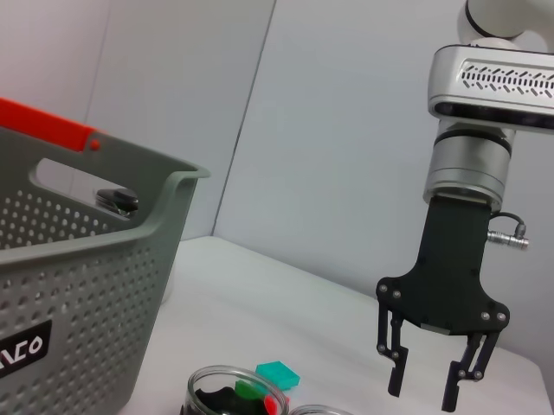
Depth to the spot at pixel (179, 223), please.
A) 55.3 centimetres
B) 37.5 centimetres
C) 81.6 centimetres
B
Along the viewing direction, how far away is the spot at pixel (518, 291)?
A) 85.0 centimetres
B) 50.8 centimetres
A
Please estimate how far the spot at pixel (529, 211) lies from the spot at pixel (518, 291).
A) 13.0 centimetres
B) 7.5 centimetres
A
